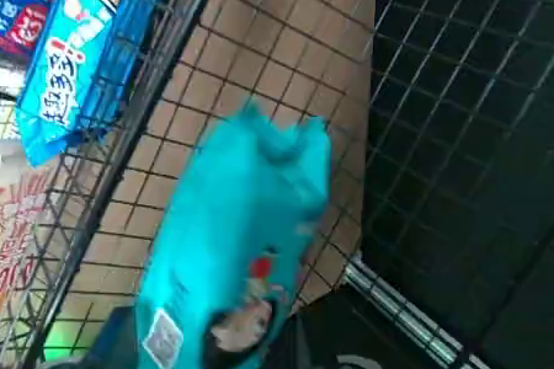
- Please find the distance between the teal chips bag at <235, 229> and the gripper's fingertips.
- 4.2 centimeters.
